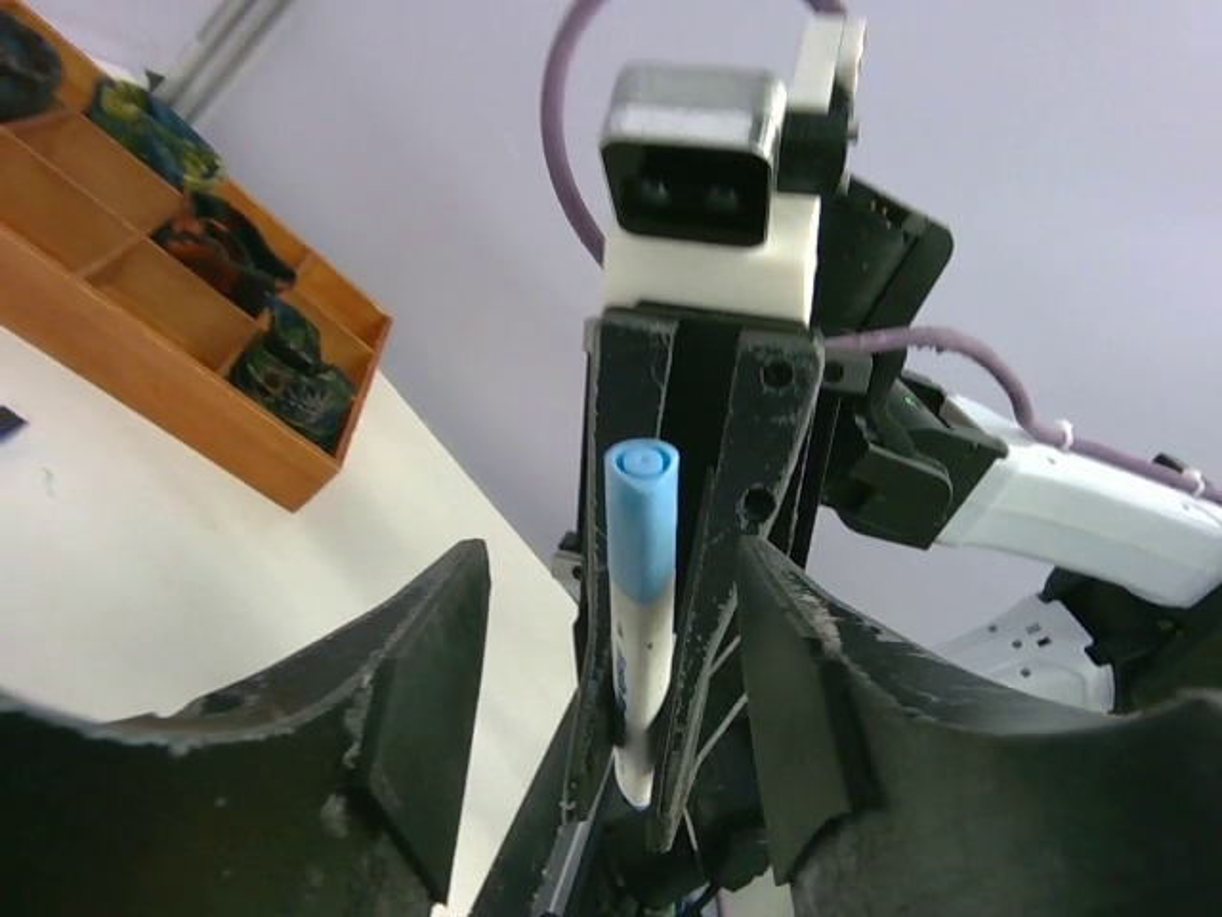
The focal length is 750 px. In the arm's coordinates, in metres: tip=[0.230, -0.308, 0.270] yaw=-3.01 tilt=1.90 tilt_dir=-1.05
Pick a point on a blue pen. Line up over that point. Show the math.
Blue pen: at (638, 467)
Where the gripper would land: below the image
Gap right in the image ≈ -0.015 m
Gap up in the image ≈ -0.016 m (as if seen from straight overhead; perspective puts the point's pixel above the landing spot)
Image right, in the arm's axes = (cos(yaw), sin(yaw)) = (cos(-3.01), sin(-3.01)) = (-0.991, -0.131)
Image up, in the arm's axes = (-sin(yaw), cos(yaw)) = (0.131, -0.991)
Move = gap right × image right + gap up × image up = -0.015 × (-0.991, -0.131) + (-0.016) × (0.131, -0.991) = (0.013, 0.018) m
New position = tip + move = (0.230, -0.308) + (0.013, 0.018) = (0.243, -0.290) m
Distance to move = √(0.013² + 0.018²) = 0.022 m
Lined up to begin with (within 0.02 m)? 0.022 ≥ 0.02, so no
